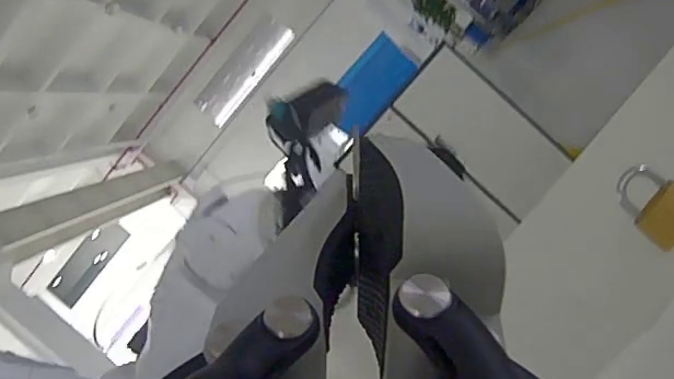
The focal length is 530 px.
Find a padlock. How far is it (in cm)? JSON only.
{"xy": [671, 209], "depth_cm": 38.9}
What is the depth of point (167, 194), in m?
5.97
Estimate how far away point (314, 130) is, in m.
0.44
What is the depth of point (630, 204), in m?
0.44
